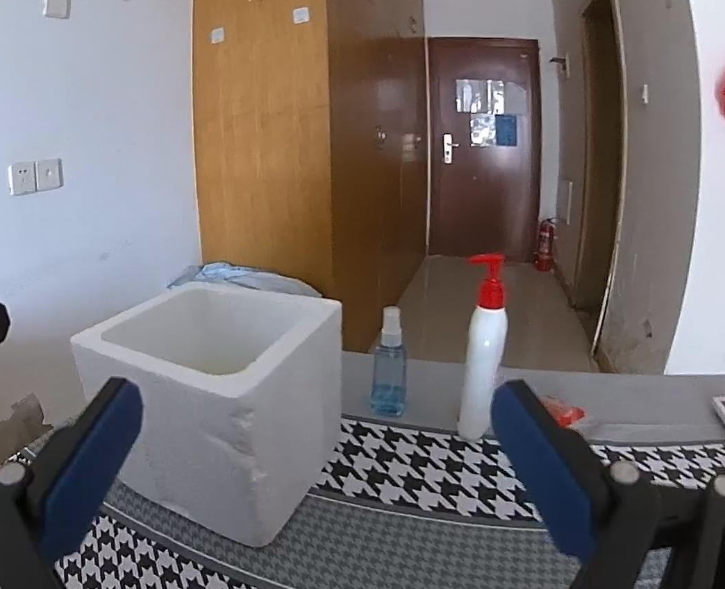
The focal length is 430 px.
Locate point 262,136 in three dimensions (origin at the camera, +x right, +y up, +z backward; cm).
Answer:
(-35.4, 57.0, -143.1)

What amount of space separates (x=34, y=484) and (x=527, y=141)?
3885 millimetres

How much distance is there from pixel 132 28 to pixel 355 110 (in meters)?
0.919

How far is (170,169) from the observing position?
1.410 m

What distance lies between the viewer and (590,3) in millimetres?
1768

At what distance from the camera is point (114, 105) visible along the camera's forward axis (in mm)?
1090

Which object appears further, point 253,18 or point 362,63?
point 362,63

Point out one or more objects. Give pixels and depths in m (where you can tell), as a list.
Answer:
- small orange packet (560, 408)
- blue spray bottle (388, 363): 0.461 m
- white pump bottle (481, 349): 0.397 m
- cloth (385, 586): 0.264 m

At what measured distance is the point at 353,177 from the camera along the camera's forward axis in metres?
1.664

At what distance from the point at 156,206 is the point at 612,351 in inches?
81.79

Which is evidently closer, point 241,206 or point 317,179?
point 317,179

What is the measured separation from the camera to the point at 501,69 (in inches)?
126.39

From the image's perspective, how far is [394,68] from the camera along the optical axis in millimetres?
2210

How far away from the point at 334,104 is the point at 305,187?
315 mm

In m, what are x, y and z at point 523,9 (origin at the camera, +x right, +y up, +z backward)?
(1.514, 2.461, -2.958)

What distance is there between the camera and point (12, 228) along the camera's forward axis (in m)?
0.825

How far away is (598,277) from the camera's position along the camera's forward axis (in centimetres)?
251.1

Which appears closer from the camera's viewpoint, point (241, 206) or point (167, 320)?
point (167, 320)
